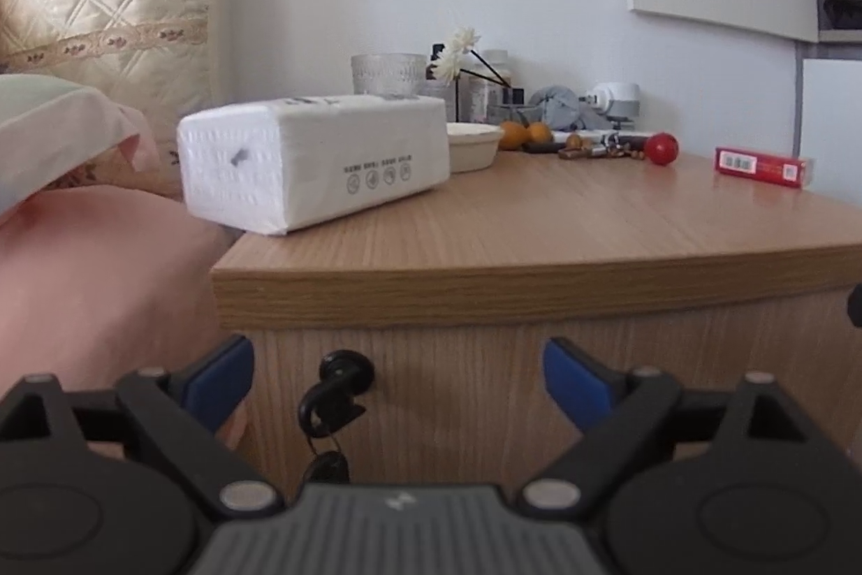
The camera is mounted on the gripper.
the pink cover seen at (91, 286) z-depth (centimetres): 26.4
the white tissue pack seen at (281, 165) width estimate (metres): 0.056
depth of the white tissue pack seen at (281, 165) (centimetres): 21.3
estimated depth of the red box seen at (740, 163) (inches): 14.3
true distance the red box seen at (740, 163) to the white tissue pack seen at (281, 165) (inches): 14.3
